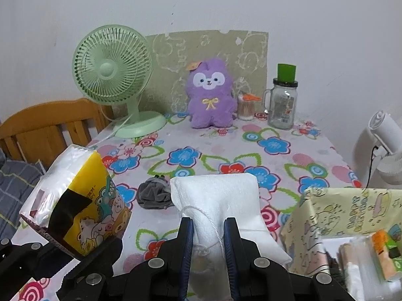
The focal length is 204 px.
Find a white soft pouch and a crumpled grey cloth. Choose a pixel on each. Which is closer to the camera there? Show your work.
White soft pouch: pixel (216, 197), depth ~ 13.4 cm
Crumpled grey cloth: pixel (153, 194), depth ~ 31.0 cm
Depths: 13.4 < 31.0
Answer: white soft pouch
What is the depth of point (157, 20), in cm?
50.5
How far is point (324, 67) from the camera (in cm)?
55.0
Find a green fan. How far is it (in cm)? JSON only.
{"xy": [113, 69], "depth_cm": 39.8}
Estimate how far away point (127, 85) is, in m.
0.439
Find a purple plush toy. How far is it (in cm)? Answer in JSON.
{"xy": [211, 94], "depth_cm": 53.6}
